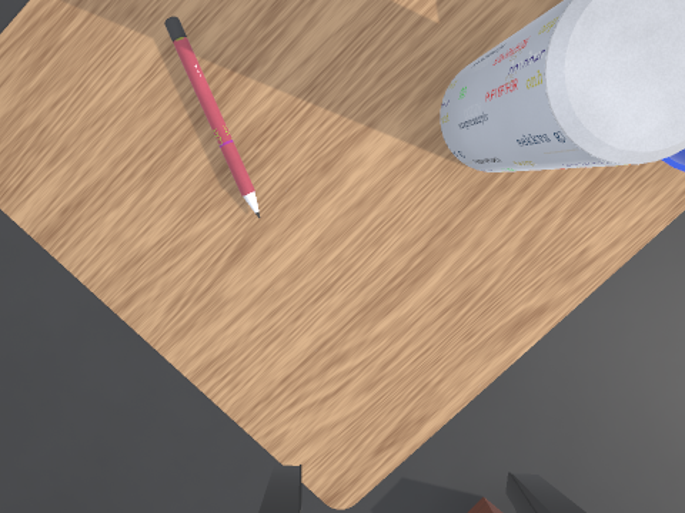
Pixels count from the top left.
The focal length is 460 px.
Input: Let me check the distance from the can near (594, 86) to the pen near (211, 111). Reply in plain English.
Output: Roughly 18.5cm in a straight line.
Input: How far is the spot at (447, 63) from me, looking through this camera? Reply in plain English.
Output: I'd estimate 27.6cm.
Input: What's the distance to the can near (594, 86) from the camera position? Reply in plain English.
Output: The can near (594, 86) sits about 16.3cm away.
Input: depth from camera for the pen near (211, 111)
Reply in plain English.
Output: It's 25.7cm away.
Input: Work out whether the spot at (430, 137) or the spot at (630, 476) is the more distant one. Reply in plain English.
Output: My answer is the spot at (630, 476).
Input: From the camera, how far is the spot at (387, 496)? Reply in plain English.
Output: Its depth is about 31.7cm.
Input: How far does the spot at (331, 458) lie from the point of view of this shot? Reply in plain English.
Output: Approximately 30.8cm.
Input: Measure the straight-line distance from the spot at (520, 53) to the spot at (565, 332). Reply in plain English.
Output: Around 19.4cm, point to point.
